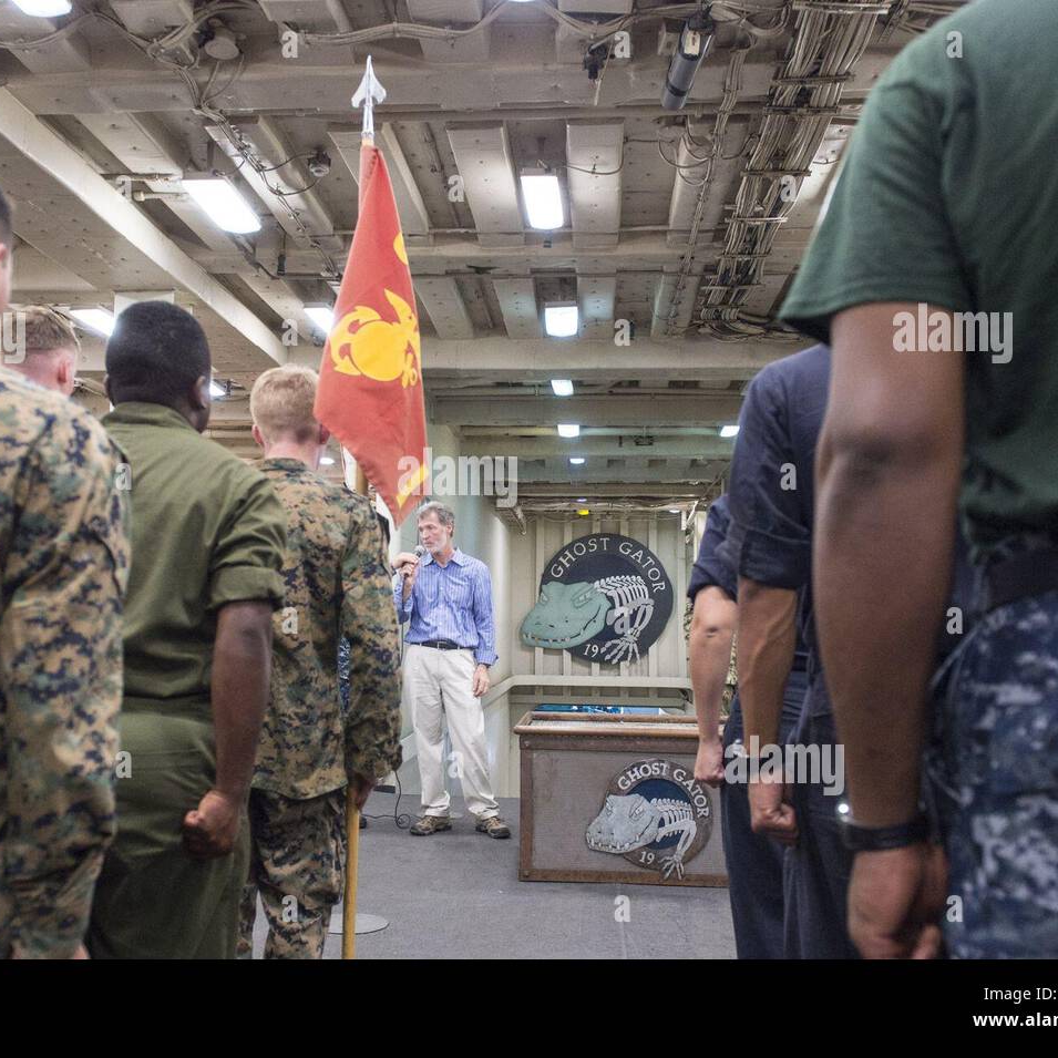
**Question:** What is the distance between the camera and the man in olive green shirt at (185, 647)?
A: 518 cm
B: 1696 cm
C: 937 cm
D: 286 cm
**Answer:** D

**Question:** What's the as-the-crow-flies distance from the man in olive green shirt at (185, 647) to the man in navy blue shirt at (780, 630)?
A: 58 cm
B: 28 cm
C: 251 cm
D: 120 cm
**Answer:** D

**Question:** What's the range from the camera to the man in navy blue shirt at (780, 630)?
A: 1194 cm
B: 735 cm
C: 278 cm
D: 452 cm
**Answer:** C

